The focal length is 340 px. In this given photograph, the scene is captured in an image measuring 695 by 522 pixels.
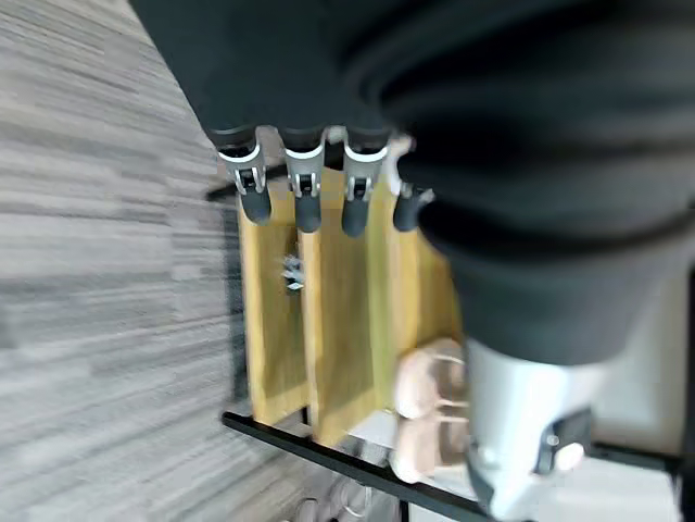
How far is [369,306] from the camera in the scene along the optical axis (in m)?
0.721

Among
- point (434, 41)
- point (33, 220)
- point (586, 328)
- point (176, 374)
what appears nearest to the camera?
point (434, 41)

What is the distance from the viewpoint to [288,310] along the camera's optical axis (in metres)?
0.749

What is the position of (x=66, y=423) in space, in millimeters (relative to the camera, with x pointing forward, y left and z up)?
(517, 445, -216)

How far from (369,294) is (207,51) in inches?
26.24

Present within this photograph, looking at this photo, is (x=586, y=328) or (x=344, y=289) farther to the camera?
(x=344, y=289)

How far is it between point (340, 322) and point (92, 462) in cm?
45.8

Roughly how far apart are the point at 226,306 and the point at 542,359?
735 millimetres

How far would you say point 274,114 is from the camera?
0.258 feet

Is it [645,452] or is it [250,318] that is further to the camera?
[250,318]

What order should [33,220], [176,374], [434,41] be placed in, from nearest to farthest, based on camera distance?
1. [434,41]
2. [33,220]
3. [176,374]

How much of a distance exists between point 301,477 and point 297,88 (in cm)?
98.5

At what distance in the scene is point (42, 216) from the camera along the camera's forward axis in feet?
1.654

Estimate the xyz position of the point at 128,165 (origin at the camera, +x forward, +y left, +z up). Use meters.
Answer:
(0.595, 0.401, 0.206)

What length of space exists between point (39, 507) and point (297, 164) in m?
0.673

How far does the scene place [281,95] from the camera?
2.84 inches

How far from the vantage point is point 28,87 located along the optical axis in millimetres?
490

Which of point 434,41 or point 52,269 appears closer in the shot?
point 434,41

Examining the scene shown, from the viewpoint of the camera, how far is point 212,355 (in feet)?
2.335

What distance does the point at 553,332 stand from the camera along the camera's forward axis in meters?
0.076

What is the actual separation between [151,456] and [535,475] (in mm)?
702

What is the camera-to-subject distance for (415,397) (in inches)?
18.37

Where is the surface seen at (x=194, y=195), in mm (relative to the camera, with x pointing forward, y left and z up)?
(689, 329, 178)
